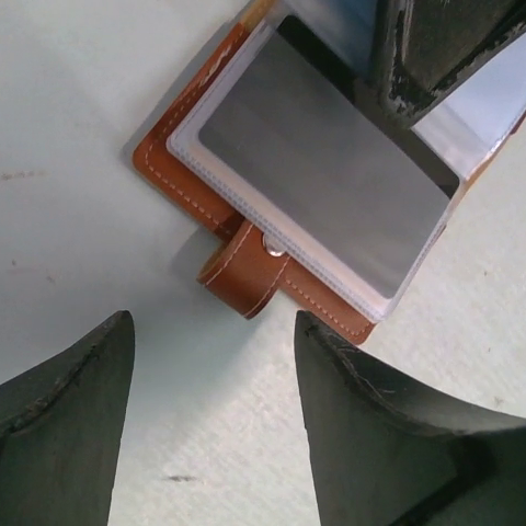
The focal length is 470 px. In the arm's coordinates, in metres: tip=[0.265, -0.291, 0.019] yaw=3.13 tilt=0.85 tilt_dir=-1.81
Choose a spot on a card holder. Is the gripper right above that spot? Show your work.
Card holder: at (252, 269)
Spot straight below the gripper: (205, 315)
Error right in the image ≈ 0.014 m
Error up in the image ≈ 0.017 m
Image right, in the arm's axes = (cos(yaw), sin(yaw)) = (cos(3.13), sin(3.13)) = (-1.000, 0.012)
Image up, in the arm's axes = (-sin(yaw), cos(yaw)) = (-0.012, -1.000)
Move = error right * image right + error up * image up = 0.014 * (-1.000, 0.012) + 0.017 * (-0.012, -1.000) = (-0.014, -0.017) m
Goal = tip + move = (0.265, -0.291) + (-0.014, -0.017) = (0.251, -0.308) m
Length of the move = sqrt((-0.014)^2 + (-0.017)^2) = 0.022 m
Lined up (within 0.02 m)? 0.022 >= 0.02, so no
